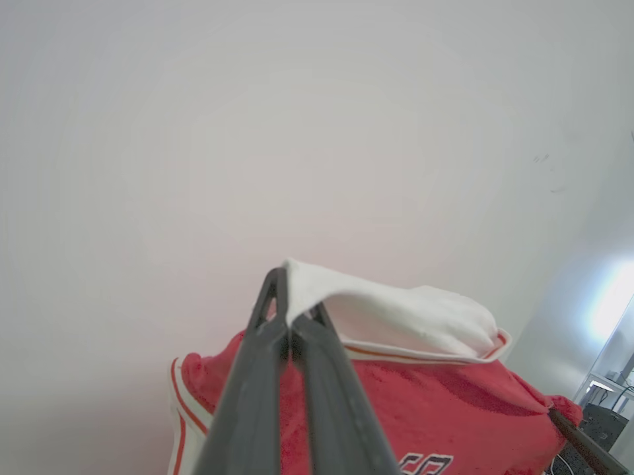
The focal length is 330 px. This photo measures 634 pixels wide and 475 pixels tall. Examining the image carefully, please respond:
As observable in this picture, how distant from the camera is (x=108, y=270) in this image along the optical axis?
203mm

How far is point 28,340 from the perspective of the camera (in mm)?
189

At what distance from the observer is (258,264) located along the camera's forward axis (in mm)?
271

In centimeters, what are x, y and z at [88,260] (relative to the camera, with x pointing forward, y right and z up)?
(19.6, -14.7, -1.5)

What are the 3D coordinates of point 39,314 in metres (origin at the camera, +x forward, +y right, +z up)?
(0.189, -0.175, -0.049)

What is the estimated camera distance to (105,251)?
20.0 centimetres

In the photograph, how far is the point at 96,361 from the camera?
0.213 metres

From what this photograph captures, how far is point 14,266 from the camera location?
0.592ft

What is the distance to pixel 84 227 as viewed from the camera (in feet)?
0.636

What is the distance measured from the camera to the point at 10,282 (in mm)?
179

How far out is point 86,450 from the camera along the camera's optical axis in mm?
227
